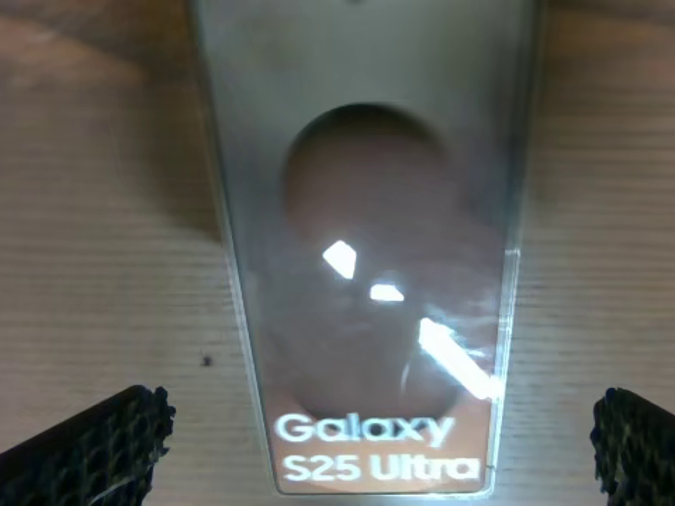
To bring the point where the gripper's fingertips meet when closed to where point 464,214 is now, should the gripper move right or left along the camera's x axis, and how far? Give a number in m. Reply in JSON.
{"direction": "right", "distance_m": 0.024}

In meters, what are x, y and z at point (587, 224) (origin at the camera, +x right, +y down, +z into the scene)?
(0.072, -0.008, 0.125)

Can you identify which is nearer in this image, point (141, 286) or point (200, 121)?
point (200, 121)

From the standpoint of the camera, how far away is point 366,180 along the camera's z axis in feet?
0.371

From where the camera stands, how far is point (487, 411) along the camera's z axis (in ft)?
0.462

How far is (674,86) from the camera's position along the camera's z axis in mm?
109

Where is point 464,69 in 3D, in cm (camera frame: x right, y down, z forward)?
(2.9, -4.2, 10.1)

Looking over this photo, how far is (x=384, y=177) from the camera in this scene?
11.2 cm

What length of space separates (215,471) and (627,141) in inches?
6.85

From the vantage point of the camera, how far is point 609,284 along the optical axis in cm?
13.2

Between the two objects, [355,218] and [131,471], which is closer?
[131,471]

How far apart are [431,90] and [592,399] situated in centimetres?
12.0

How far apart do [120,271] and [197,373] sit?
4.0 cm

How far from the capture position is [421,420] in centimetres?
14.3

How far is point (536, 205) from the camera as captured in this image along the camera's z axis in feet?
0.406

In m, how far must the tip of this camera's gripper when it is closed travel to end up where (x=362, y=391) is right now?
0.046

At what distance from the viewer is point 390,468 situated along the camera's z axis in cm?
15.3

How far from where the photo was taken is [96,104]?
12.1 cm

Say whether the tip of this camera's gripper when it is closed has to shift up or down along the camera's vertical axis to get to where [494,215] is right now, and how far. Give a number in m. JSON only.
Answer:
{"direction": "up", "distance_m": 0.043}

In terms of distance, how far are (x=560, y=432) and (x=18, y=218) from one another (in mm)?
185

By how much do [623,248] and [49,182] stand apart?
16.3cm

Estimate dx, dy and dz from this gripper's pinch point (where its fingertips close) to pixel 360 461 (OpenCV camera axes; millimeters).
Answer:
(-1, 36, 58)

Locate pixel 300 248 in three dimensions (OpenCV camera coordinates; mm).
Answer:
(-9, -1, 122)

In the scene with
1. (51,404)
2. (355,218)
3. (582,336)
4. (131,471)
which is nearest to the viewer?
(131,471)

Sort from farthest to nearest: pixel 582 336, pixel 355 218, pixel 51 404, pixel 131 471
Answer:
1. pixel 51 404
2. pixel 582 336
3. pixel 355 218
4. pixel 131 471

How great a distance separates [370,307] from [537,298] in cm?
5.3

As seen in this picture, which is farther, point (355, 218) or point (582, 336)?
point (582, 336)
